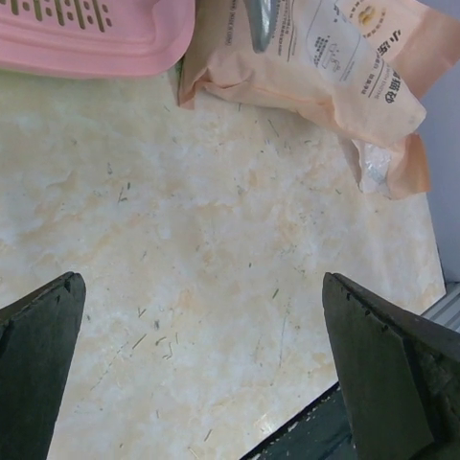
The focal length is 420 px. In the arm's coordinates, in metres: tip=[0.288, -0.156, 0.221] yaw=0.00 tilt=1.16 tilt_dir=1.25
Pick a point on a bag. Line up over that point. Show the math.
Bag: pixel (326, 47)
Spot straight below the gripper: (44, 296)
Gap right in the picture ~ 0.223 m
Gap up in the picture ~ 0.242 m
Picture right, in the arm's axes = (cos(yaw), sin(yaw)) = (cos(0.00), sin(0.00)) = (1.000, 0.000)
Picture up, in the arm's axes = (-sin(yaw), cos(yaw)) = (0.000, 1.000)
Move = gap right * picture right + gap up * picture up = 0.223 * (1.000, 0.000) + 0.242 * (0.000, 1.000) = (0.223, 0.242) m
Goal = tip + move = (0.288, -0.156) + (0.223, 0.242) = (0.511, 0.086) m
Distance to move = sqrt(0.223**2 + 0.242**2) = 0.329 m
Already lined up (within 0.02 m)? 0.329 >= 0.02, so no
